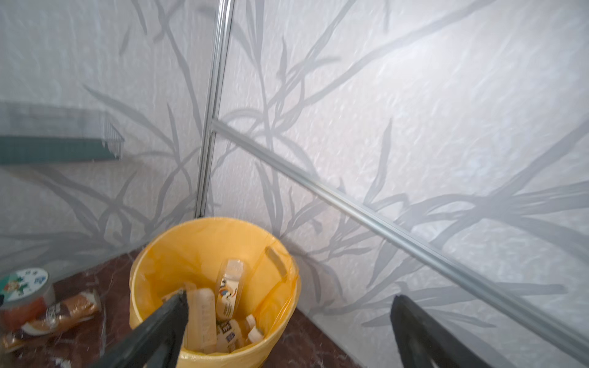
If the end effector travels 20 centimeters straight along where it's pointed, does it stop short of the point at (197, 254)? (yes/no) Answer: yes
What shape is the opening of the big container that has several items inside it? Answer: Its opening is round.
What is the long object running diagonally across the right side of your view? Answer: It is a smooth grey metal-looking rail or pipe against the wall.
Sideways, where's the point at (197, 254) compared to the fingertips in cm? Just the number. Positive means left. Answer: 19.4
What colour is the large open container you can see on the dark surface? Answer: Yellow-orange
